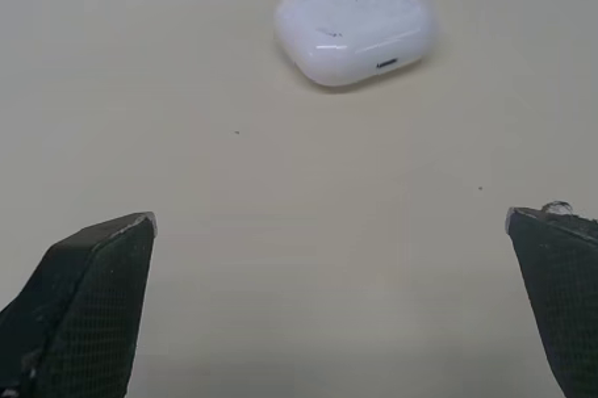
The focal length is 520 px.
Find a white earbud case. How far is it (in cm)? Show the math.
Position in the image: (354, 28)
Opposite edges: (286, 49), (422, 4)
Apparent size = sqrt((422 - 286)^2 + (49 - 4)^2) = 143 px
Physical size: about 5.1 cm
Distance from the camera = focal length * physical size / apparent size = 520 * 5.1 / 143 = 18.5 cm
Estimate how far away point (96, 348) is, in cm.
7.0
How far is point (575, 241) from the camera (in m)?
0.08
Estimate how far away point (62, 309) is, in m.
0.06
